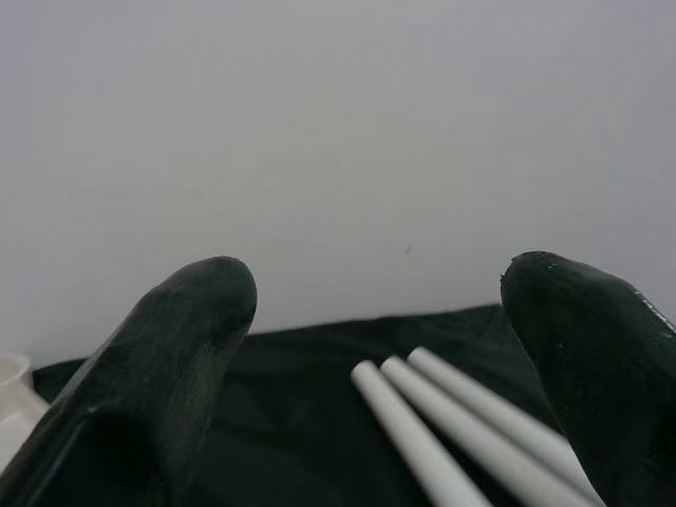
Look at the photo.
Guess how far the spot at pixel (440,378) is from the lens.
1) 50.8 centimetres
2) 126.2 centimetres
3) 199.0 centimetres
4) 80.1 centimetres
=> 1)
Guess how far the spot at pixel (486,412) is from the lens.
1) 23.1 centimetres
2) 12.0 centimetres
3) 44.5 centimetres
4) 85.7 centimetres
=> 3)
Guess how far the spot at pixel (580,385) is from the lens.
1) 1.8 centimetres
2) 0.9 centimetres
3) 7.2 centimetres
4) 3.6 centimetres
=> 3)
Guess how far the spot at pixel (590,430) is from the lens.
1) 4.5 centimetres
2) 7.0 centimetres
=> 2)
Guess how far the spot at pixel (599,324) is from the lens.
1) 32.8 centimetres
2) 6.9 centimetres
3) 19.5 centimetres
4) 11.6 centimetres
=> 2)
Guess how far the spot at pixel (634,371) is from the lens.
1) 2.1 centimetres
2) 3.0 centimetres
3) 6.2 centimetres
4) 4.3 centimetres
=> 3)
